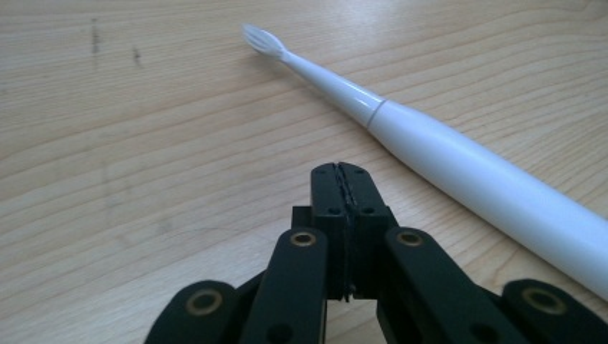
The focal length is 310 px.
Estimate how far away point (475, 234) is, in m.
0.133
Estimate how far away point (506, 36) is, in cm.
19.4
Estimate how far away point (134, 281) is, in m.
0.116
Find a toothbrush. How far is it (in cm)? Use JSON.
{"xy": [432, 148], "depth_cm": 13.2}
